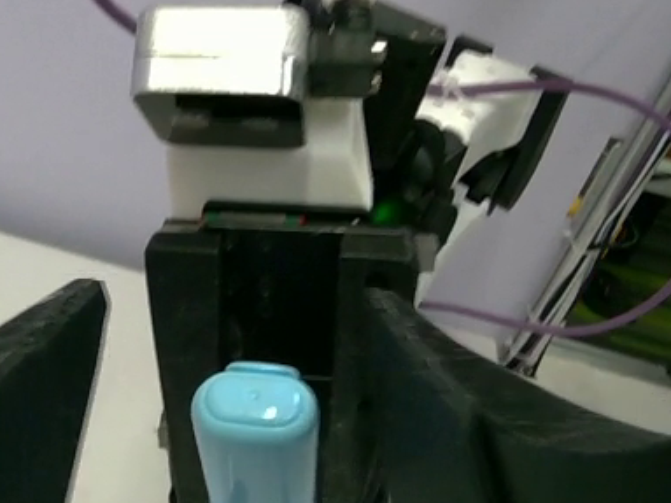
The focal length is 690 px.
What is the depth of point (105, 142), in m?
0.805
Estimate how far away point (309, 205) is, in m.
0.199
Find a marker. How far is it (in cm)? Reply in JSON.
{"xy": [254, 414], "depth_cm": 12.6}
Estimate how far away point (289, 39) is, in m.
0.161
